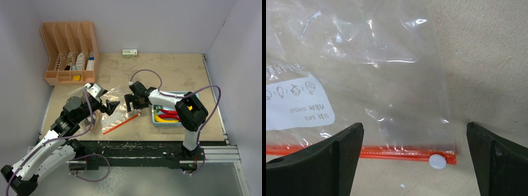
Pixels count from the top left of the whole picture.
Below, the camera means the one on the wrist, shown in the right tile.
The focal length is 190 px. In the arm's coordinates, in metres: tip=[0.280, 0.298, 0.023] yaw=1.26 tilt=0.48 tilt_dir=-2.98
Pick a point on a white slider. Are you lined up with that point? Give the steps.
White slider: at (437, 161)
Going straight down, the gripper lands at: (417, 119)
Offset right in the image ≈ 0.020 m
Offset up in the image ≈ -0.038 m
Image right, in the arm's axes = (cos(yaw), sin(yaw)) = (cos(1.26), sin(1.26)) = (0.306, 0.952)
Image up, in the arm's axes = (-sin(yaw), cos(yaw)) = (-0.952, 0.306)
Move = offset right × image right + offset up × image up = 0.020 × (0.306, 0.952) + (-0.038) × (-0.952, 0.306) = (0.042, 0.007) m
Target = tip + move = (0.280, 0.298) + (0.042, 0.007) = (0.322, 0.305) m
Length of the move = √(0.042² + 0.007²) = 0.043 m
Lined up (within 0.02 m)? 0.043 ≥ 0.02, so no
